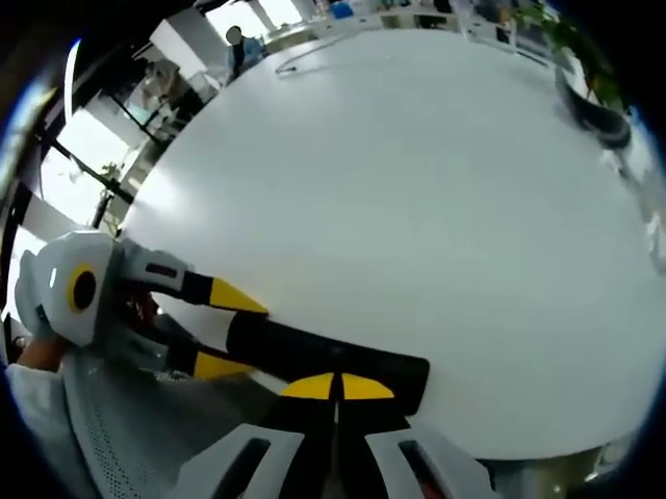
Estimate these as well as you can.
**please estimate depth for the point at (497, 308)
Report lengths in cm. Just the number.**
11.7

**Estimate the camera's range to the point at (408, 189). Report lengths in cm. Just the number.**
17.0

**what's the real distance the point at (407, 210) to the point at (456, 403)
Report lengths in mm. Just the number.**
147

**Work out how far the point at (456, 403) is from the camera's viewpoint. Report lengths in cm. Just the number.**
10.6

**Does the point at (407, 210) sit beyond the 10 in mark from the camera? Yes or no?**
no

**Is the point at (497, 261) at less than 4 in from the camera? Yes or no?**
no

